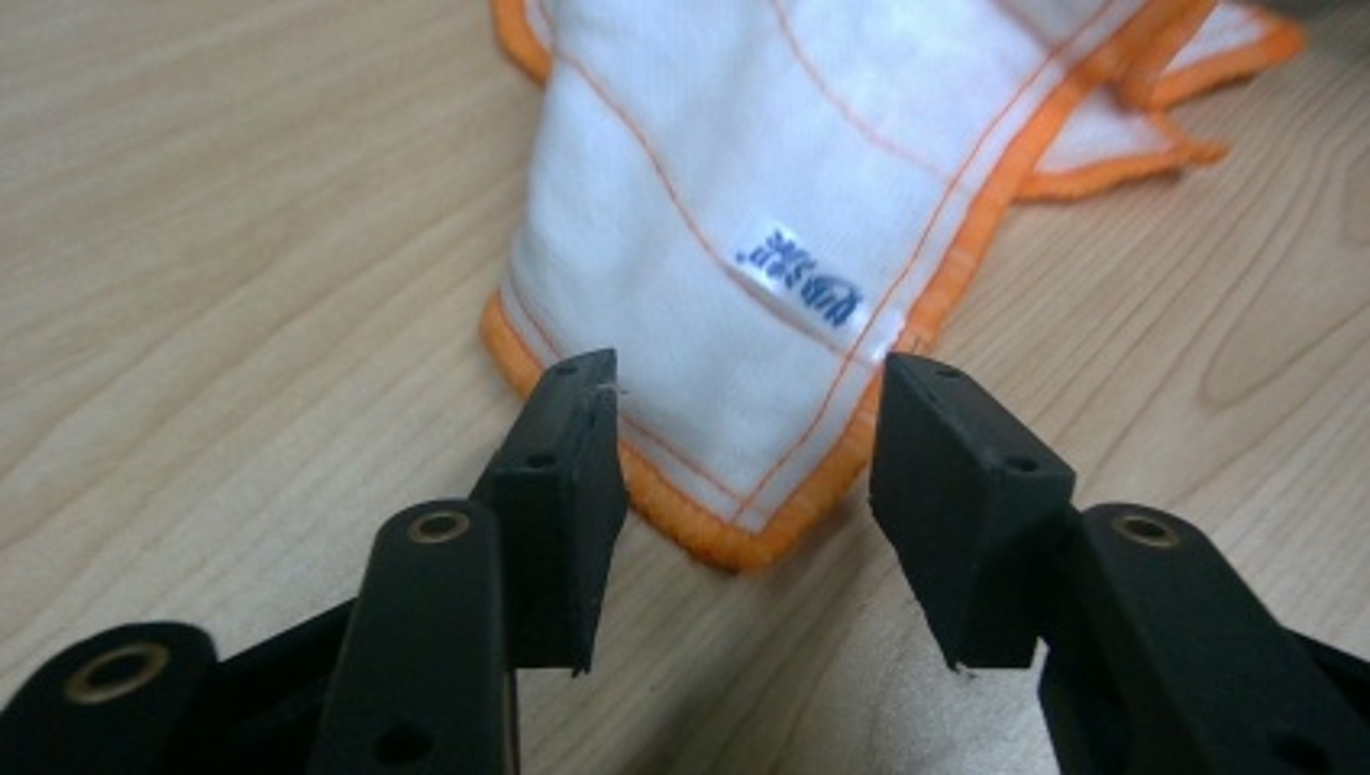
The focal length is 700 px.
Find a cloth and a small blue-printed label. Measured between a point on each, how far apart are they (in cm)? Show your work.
Cloth: at (793, 153), depth ≈ 13.3 cm
Small blue-printed label: at (777, 263), depth ≈ 12.5 cm
Gap across the image ≈ 2.3 cm
Depth gap = 13.3 - 12.5 = 0.8 cm
Total distance = sqrt(gap across the image^2 + depth gap^2) = sqrt(2.3^2 + 0.8^2) = 2.4 cm
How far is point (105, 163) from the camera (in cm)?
14.2
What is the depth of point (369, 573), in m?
0.062
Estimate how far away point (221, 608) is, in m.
0.103
